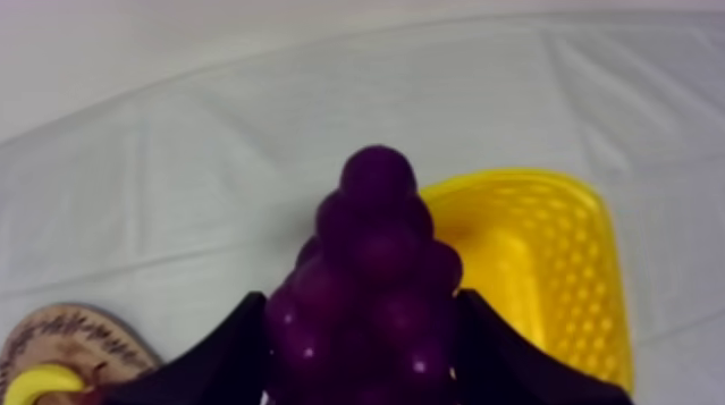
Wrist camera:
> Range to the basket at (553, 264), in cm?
Estimated at 34.8 centimeters.
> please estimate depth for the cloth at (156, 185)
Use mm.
About 412 millimeters from the camera.
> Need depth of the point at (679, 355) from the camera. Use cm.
Approximately 33.8 centimeters.
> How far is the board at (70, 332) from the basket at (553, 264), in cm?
Estimated: 46.9 centimeters.
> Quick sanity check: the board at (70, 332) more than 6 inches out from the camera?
yes
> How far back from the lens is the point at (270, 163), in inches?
It's roughly 16.2 inches from the lens.
